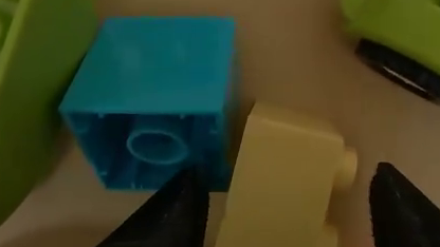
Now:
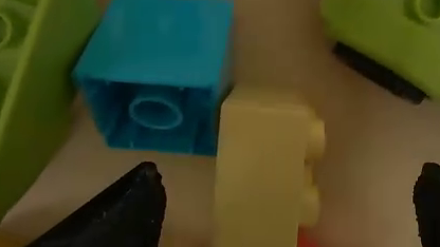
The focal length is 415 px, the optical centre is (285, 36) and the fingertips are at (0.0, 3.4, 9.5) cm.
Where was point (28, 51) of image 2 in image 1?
[10, 47]
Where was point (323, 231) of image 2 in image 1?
out of view
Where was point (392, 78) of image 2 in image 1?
[427, 76]
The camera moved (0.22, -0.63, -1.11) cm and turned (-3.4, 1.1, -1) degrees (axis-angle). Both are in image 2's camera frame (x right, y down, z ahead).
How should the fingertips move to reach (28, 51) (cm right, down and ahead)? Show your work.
Match in image 1: (10, 47)
Lens distortion: small
Corrected for the turn = (10, 47) rotated by (3.4, -1.1, 1) degrees = (-2, 17)
Parallax in y = 17 - 51 = -34 px
Pixels from centre = 17 - 36 = -19 px
Depth = (focal length * move down - pixels from centre * move ahead) / parallax = (415 * (-0.63) - (-19) * (-1.11)) / (-34) = (-261.45 - 21.09) / (-34) = -282.54 / (-34) = 8.3 cm
Right of the camera = (x - centre x) * depth / focal length = (28 - 285) * 8.3 / 415 = -5.1 cm
Down from the camera = (y - centre y) * depth / focal length = (51 - 36) * 8.3 / 415 = 0.3 cm
From the fingertips = (right, down, depth) - fingertips = (-5.1, 0.3, 8.3) - (0.0, 3.4, 9.5) = (-5.1, -3.1, -1.2) cm
Between the fingers? no
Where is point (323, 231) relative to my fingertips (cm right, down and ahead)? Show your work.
Match in image 1: out of view, so can't triangulate
Estimated depth ≈ 12.5 cm
Right of the camera = (x - centre x) * depth / focal length = (323 - 285) * 12.5 / 415 = 1.1 cm
Down from the camera = (y - centre y) * depth / focal length = (231 - 36) * 12.5 / 415 = 5.9 cm
From the fingertips = (right, down, depth) - fingertips = (1.1, 5.9, 12.5) - (0.0, 3.4, 9.5) = (1.1, 2.5, 3.0) cm
Between the fingers? no
